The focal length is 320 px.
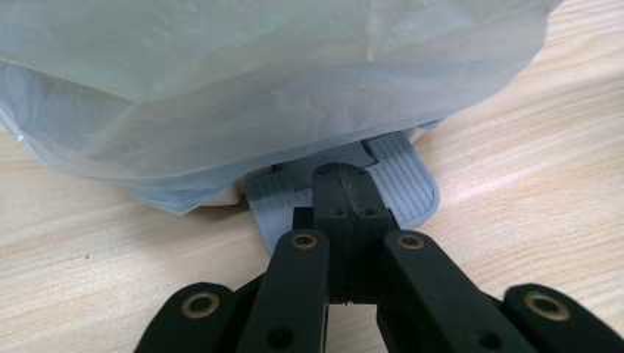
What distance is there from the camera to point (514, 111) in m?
0.167

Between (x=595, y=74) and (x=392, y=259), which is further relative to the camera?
(x=595, y=74)

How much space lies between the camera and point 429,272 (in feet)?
0.205

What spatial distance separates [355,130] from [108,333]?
107mm

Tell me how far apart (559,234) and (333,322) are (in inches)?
3.76

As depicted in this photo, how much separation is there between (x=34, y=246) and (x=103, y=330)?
2.00 inches

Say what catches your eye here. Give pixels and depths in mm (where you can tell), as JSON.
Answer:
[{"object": "pale translucent bag", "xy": [258, 72]}, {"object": "grey ribbed pedal", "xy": [401, 180], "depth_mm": 131}]

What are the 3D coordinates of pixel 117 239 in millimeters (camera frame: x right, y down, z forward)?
(-79, 25, 128)

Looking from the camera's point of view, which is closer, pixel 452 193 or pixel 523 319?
pixel 523 319

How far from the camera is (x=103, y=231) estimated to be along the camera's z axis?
130 millimetres

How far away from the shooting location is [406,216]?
0.109 meters

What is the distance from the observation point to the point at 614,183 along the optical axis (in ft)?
0.454

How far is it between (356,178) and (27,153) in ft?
0.542

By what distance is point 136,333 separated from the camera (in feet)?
0.352

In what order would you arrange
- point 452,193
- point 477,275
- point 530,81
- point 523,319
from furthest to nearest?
1. point 530,81
2. point 452,193
3. point 477,275
4. point 523,319

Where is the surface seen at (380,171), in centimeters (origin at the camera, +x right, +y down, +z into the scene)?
(2.7, -0.2, 12.7)

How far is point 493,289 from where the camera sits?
0.111 metres

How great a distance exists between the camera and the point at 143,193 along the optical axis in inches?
4.21
